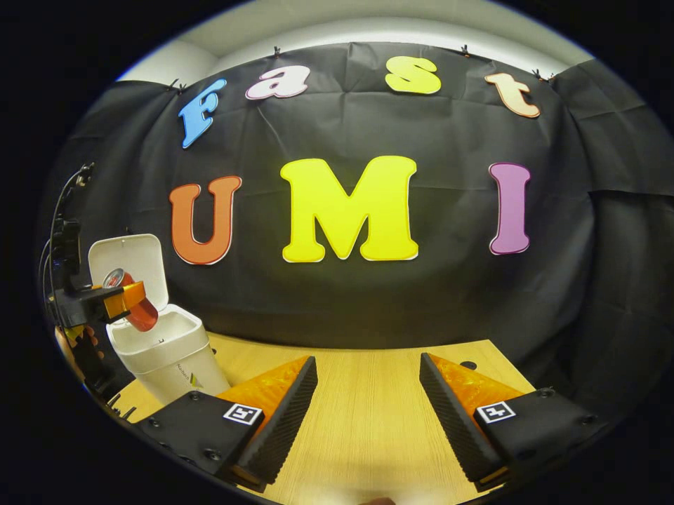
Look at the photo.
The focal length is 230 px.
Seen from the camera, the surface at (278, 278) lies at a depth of 68.4cm.
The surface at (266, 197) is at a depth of 65.5cm.
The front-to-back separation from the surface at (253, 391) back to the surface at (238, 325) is 65.8cm.
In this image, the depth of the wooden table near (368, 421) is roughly 37.7cm.
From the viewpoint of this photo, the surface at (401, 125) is 57.8cm away.
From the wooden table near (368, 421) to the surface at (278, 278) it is 53.1cm.
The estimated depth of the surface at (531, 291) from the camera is 57.8cm.
